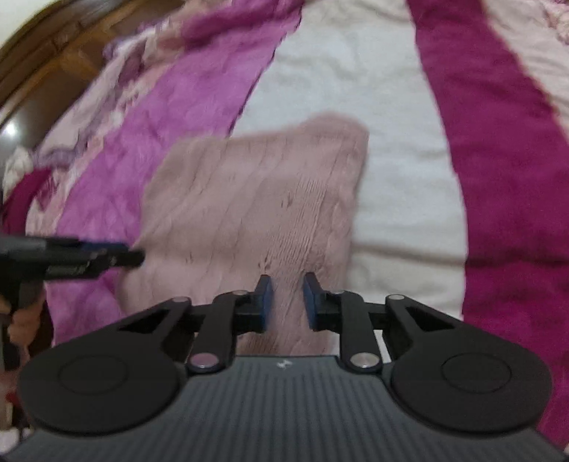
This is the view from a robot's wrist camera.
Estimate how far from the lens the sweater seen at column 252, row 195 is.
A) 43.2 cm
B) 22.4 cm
B) 22.4 cm
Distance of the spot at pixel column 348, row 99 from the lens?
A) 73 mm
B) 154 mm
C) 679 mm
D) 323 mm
D) 323 mm
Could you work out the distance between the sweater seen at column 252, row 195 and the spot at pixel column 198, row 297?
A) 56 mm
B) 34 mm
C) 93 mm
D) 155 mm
C) 93 mm
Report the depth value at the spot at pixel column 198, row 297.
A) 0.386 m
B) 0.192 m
B) 0.192 m
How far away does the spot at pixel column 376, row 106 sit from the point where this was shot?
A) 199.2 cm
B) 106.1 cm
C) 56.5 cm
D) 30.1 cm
D) 30.1 cm
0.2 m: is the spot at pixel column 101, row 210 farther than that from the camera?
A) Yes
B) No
A) Yes
